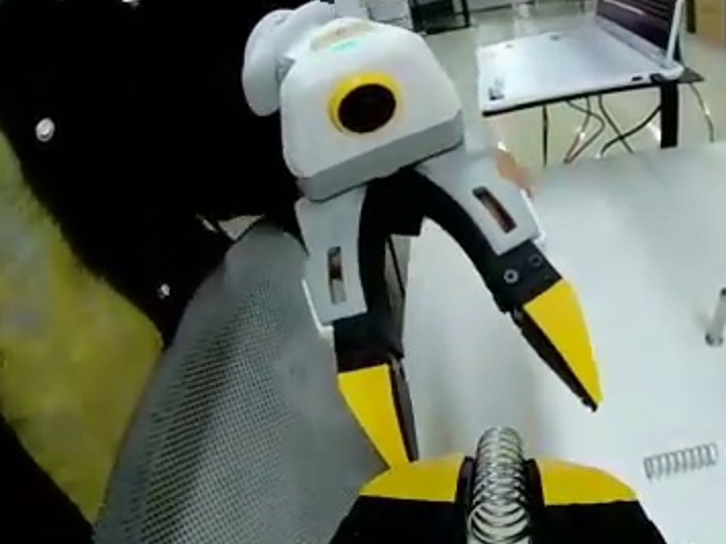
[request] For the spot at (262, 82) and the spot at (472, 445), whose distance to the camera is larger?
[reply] The spot at (472, 445)
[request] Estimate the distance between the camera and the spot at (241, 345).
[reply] Approx. 30 cm
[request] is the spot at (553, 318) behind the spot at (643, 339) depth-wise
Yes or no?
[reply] No
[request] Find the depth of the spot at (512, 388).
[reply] Approx. 32 cm
